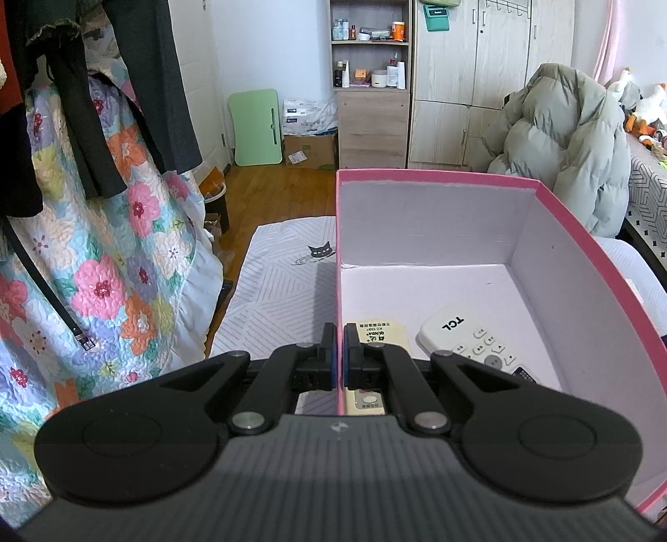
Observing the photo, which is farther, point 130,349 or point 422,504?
point 130,349

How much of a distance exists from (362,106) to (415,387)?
1922 mm

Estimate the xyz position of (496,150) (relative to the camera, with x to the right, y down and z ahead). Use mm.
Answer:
(673, -455, 1143)

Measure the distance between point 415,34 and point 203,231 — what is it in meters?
1.534

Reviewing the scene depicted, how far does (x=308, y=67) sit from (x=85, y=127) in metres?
1.663

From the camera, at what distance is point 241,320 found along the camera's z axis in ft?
0.872

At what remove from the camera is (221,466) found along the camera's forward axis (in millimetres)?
45

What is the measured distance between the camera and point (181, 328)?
91.4 centimetres

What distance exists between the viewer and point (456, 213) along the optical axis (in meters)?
0.277

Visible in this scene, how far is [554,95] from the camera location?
2.298 ft

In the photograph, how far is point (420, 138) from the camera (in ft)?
6.009

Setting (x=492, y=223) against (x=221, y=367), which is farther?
(x=492, y=223)

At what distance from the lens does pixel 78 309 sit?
50.6 centimetres

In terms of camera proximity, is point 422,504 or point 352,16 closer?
point 422,504

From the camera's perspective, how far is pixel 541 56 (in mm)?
1350

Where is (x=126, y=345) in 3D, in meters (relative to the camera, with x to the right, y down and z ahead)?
(-0.537, 0.223, 0.642)

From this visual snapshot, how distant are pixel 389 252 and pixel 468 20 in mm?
1817
